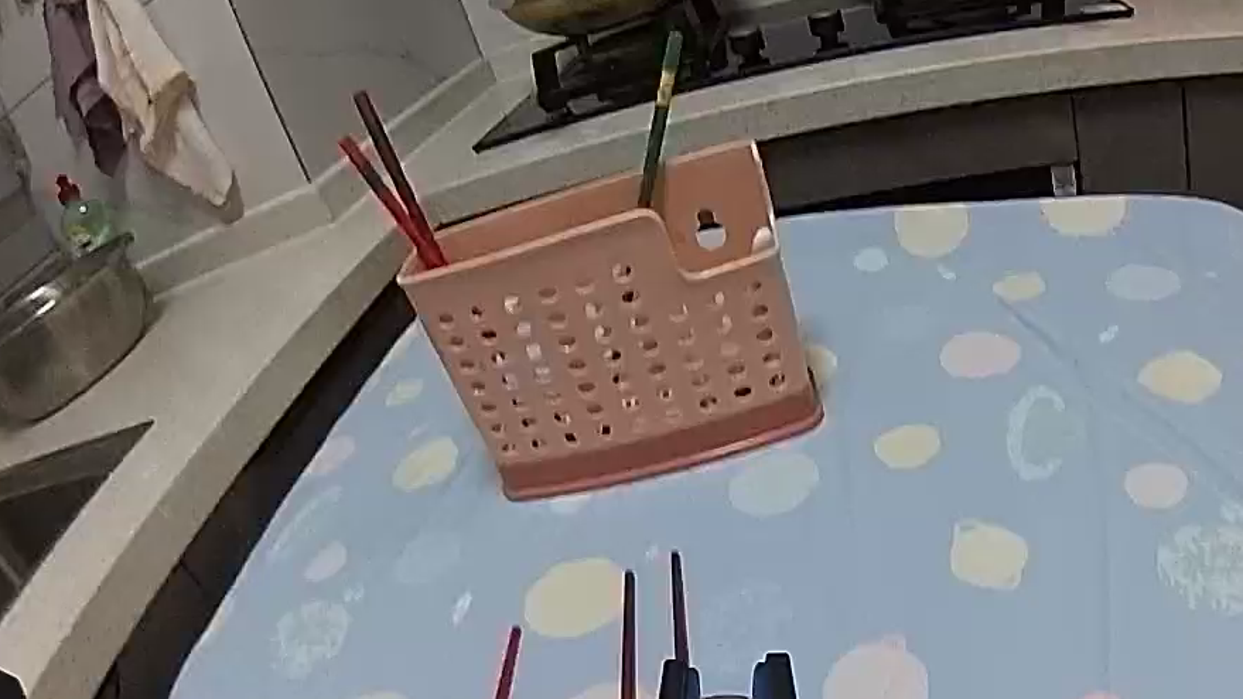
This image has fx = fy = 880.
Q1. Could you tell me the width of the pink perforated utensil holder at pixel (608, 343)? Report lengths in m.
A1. About 0.177 m.

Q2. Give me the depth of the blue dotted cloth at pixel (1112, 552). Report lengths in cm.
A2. About 34.6 cm.

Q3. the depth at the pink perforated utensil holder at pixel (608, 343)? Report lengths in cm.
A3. About 42.5 cm.

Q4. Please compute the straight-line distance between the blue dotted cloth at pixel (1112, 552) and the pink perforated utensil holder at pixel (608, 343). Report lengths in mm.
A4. About 254 mm.

